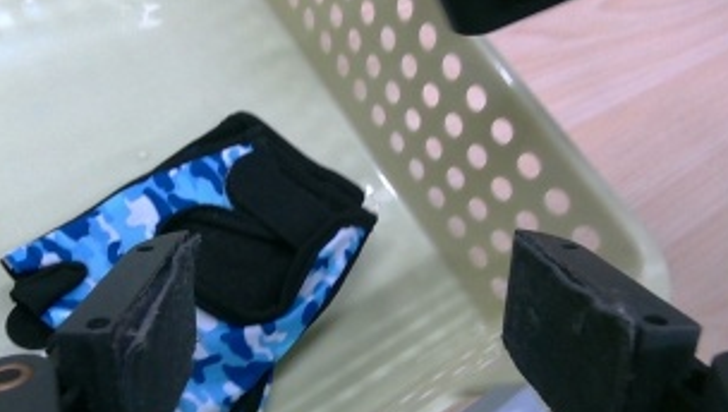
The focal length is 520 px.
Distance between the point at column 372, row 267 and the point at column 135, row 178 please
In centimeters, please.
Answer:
~10.6 centimeters
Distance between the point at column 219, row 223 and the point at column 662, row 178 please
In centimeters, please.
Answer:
~24.7 centimeters
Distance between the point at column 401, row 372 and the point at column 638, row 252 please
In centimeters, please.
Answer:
~9.5 centimeters
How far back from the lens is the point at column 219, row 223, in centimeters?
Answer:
~19.0 centimeters
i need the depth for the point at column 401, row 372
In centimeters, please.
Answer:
~20.6 centimeters
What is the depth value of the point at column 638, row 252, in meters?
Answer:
~0.164 meters
